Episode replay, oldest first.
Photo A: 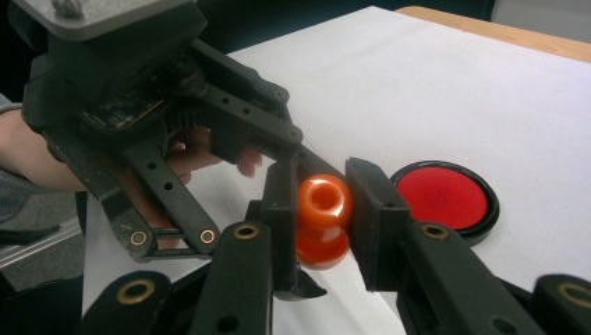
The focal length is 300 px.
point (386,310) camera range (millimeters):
164
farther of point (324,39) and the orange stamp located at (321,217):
point (324,39)
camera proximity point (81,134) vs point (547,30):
point (81,134)
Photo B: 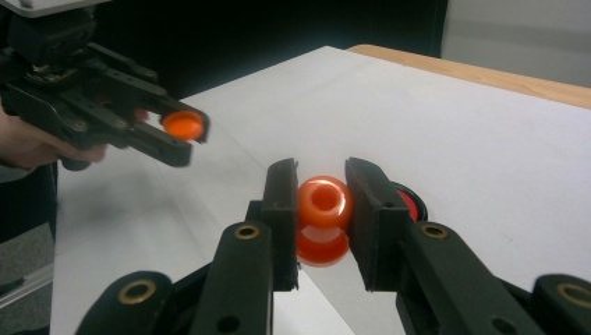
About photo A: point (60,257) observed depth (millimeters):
1073
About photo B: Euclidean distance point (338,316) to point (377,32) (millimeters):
972
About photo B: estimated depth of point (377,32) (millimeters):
969
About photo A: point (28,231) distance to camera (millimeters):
1126
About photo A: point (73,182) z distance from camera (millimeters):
150
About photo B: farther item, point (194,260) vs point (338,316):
point (194,260)
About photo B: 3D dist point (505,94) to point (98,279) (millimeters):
462
